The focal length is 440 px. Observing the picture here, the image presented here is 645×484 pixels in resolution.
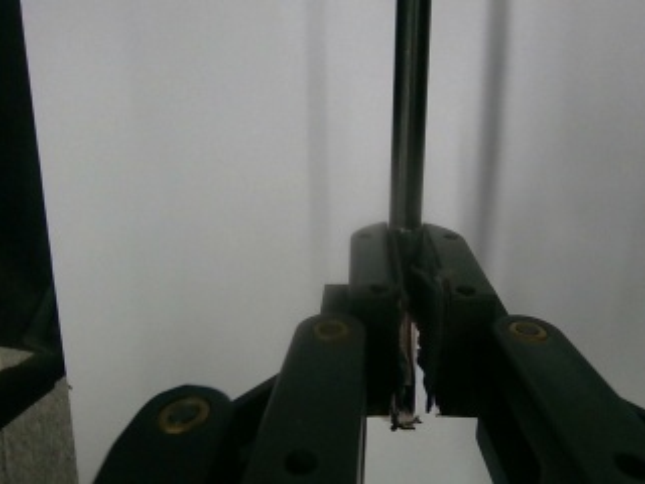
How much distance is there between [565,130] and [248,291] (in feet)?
0.491

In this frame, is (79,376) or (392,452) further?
(79,376)

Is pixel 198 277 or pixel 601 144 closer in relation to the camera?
pixel 601 144

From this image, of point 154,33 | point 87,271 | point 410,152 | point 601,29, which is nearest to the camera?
point 410,152

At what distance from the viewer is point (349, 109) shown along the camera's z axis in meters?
0.182

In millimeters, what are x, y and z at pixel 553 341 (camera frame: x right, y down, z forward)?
(37, 16, 66)

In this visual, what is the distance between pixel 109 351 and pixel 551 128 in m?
0.223

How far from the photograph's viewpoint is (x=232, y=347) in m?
0.207

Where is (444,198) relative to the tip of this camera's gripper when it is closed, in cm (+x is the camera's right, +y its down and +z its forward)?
(3.2, -2.4, 6.7)

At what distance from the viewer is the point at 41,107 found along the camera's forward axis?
0.210 m

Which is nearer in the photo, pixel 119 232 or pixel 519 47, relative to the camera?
pixel 519 47

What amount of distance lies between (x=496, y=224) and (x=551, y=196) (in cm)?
2.4

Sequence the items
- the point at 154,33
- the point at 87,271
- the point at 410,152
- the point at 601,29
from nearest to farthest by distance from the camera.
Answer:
the point at 410,152, the point at 601,29, the point at 154,33, the point at 87,271

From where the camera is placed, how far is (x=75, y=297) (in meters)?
0.220

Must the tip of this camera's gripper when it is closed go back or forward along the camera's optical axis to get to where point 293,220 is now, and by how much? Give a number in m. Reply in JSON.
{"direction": "forward", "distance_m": 0.082}

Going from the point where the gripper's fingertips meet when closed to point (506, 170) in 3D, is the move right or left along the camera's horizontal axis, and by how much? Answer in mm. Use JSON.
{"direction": "right", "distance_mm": 56}

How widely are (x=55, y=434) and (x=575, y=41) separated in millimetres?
1110

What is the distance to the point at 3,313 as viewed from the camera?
26.9 centimetres

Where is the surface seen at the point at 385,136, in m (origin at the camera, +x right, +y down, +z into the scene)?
(0.027, -0.044, 0.180)

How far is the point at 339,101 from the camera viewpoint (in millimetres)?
182

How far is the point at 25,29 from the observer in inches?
8.09

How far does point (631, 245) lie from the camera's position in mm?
166

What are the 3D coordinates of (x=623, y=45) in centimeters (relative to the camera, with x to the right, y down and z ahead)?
(11.5, -7.5, 15.7)

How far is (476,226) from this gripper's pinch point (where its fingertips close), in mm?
81

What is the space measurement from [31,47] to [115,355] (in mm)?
146

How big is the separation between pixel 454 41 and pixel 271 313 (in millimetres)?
139

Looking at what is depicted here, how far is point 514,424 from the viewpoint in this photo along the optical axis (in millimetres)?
62
